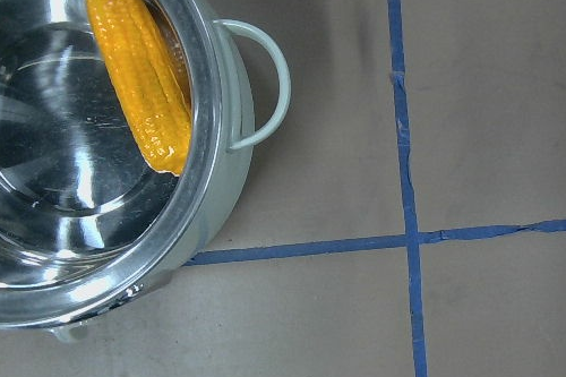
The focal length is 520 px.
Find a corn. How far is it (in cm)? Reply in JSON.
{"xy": [133, 46], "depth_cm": 31.4}
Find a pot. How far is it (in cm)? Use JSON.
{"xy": [85, 229], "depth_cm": 38.0}
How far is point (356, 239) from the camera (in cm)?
42.3
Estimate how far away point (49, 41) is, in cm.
37.3
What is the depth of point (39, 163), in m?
0.379
